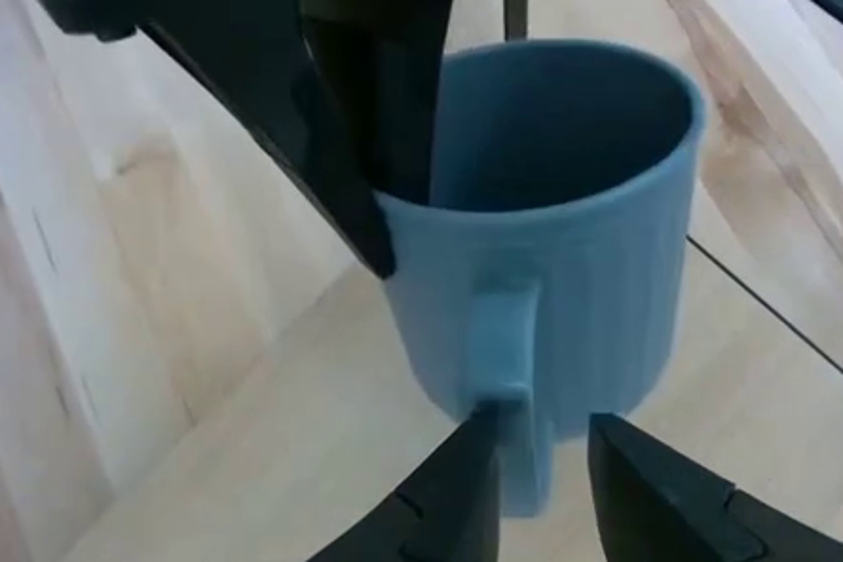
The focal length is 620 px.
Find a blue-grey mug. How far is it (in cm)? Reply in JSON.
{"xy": [534, 283], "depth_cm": 12.6}
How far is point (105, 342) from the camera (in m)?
0.29
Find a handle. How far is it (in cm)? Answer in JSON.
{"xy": [500, 346], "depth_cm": 11.2}
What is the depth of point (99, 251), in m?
0.30
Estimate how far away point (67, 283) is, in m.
0.30
